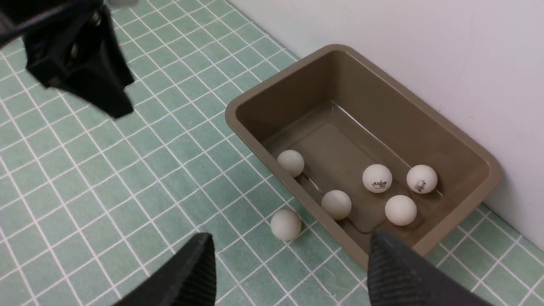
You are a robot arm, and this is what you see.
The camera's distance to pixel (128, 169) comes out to 0.56 m.
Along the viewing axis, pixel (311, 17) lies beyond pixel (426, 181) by 0.09 m.
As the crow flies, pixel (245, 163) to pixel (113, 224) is 0.20 m.
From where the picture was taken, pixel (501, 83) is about 0.43 m away.
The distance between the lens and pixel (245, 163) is 0.57 m.
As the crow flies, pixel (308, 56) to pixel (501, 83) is 0.26 m.
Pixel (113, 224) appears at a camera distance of 0.51 m.
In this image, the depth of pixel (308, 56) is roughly 0.57 m.
